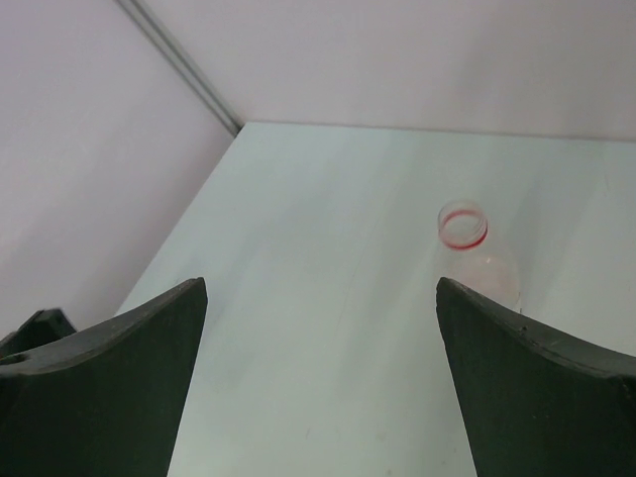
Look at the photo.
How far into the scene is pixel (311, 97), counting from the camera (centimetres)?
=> 69.6 centimetres.
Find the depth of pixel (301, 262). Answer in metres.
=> 0.601 metres.
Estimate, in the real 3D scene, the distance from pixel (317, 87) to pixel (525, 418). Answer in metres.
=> 0.653 metres.
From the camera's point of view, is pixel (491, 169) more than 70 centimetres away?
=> No.
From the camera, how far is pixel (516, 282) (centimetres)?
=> 43.8 centimetres.
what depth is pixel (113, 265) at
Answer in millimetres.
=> 780 millimetres.
